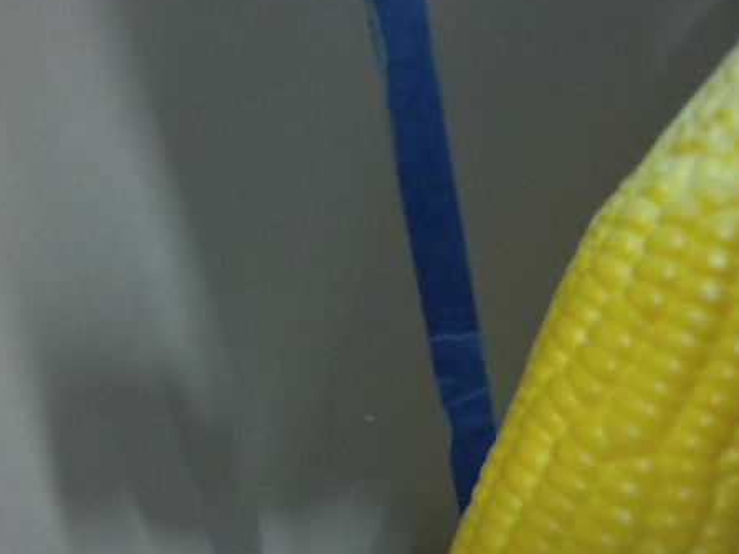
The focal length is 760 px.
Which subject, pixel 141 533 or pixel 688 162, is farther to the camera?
pixel 141 533

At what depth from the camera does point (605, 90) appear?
13.9 cm

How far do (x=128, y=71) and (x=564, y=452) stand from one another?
3.90 inches

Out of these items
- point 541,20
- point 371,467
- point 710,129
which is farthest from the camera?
point 371,467

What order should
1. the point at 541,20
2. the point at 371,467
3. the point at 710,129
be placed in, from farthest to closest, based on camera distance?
the point at 371,467 → the point at 541,20 → the point at 710,129

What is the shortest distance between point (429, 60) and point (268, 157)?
34 millimetres

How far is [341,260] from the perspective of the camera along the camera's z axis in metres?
0.15

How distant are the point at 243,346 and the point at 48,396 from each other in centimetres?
3.9

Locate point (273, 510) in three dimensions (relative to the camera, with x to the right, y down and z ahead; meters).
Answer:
(-0.020, 0.049, 0.160)

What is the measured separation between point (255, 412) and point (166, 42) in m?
0.07

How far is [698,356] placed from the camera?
0.11 meters

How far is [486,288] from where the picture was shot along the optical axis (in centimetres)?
14.8

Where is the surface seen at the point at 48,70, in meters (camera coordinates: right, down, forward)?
(-0.056, -0.036, 0.139)

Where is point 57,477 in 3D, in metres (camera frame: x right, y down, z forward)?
(-0.063, 0.040, 0.158)

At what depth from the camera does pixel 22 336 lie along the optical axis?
15.1 cm

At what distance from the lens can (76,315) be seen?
150 millimetres

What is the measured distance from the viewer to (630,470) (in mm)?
111

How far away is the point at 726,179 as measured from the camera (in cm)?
10.3

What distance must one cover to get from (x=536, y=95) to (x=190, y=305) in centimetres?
7.6

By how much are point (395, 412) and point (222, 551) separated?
0.05 metres

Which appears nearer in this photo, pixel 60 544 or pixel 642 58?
pixel 642 58

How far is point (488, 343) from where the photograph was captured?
151 mm
